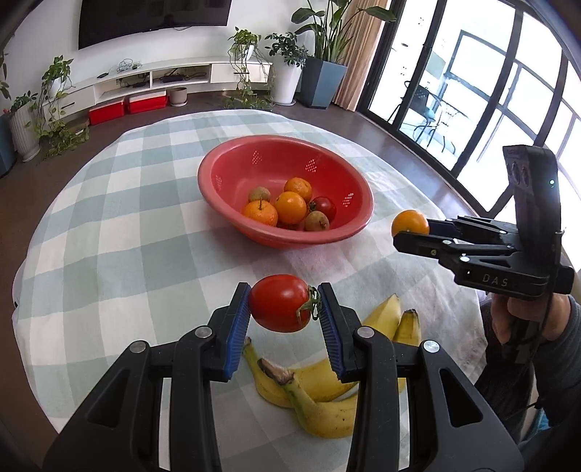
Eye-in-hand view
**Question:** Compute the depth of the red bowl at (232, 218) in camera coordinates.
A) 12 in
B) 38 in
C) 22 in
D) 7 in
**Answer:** D) 7 in

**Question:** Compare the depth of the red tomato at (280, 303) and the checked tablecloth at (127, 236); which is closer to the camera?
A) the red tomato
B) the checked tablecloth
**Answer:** A) the red tomato

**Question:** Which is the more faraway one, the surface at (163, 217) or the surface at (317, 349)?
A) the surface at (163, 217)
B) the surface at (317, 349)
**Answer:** A) the surface at (163, 217)

